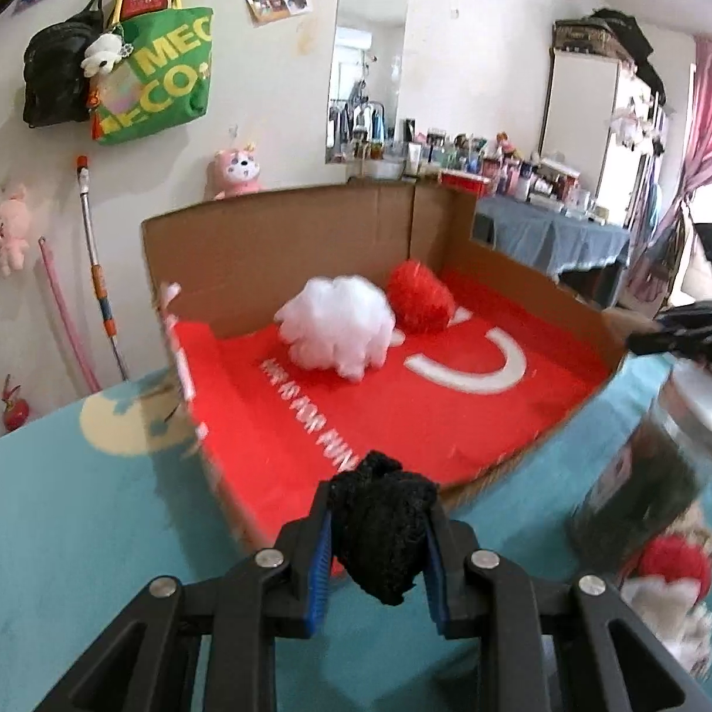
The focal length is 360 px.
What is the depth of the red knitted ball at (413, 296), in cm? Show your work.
Actual size ≈ 8.0 cm
Opposite edges: (391, 274), (445, 328)
Apparent size = √((445 - 391)² + (328 - 274)²) = 76 px
Depth = focal length · actual size / apparent size = 360 · 8.0 / 76 = 37.9 cm
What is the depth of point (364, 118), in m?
1.02
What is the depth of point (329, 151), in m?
1.05
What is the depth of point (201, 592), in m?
0.07
